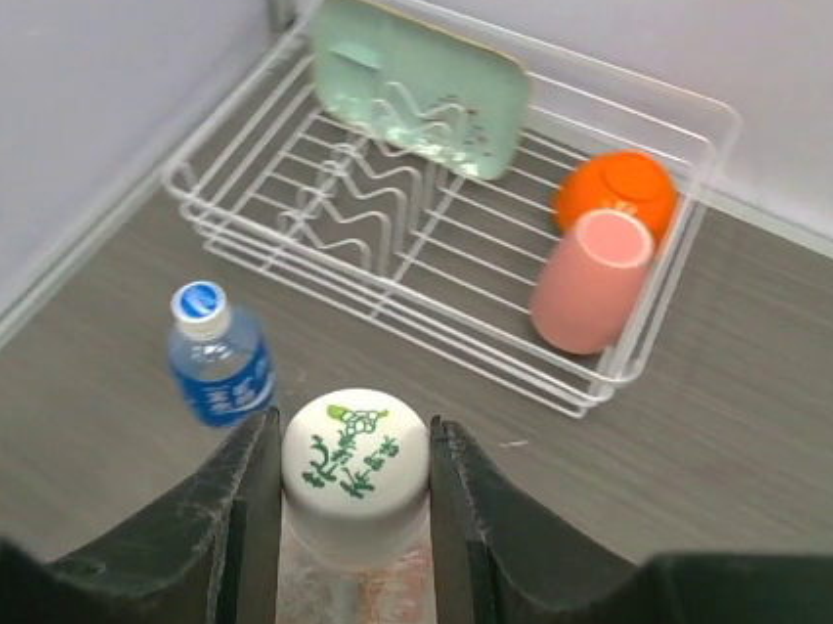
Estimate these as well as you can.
the white cap seen at (x=356, y=445) distance from the orange cup seen at (x=630, y=182) (cm) = 59.9
max dimension of the green dish (cm) = 21.9
the pink cup seen at (x=595, y=274) est. width (cm) = 7.3
the pink cup seen at (x=595, y=274) span (cm) = 12.0
